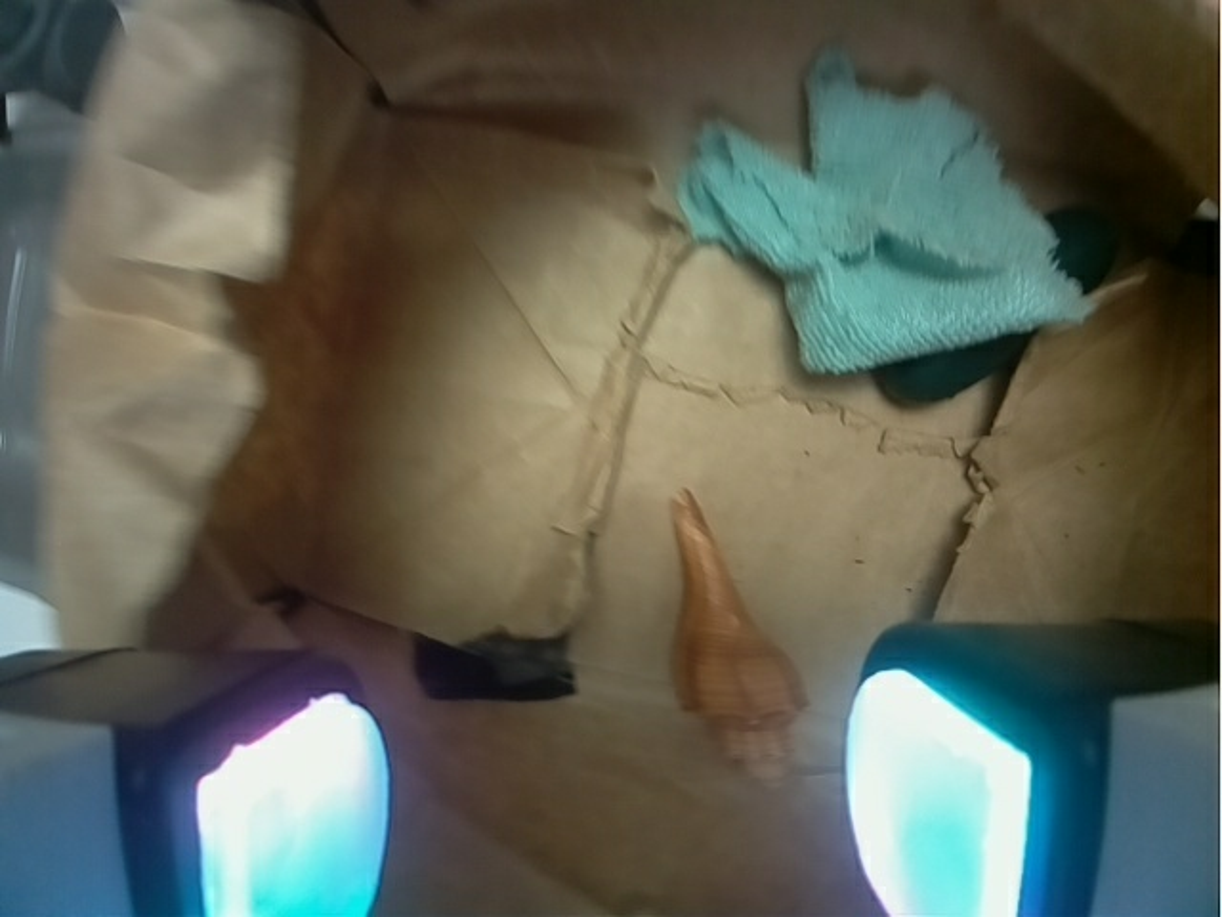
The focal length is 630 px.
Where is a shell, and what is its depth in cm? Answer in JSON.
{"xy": [736, 679], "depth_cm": 16.8}
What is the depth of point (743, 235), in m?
0.17
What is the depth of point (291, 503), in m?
0.20
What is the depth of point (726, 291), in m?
0.18
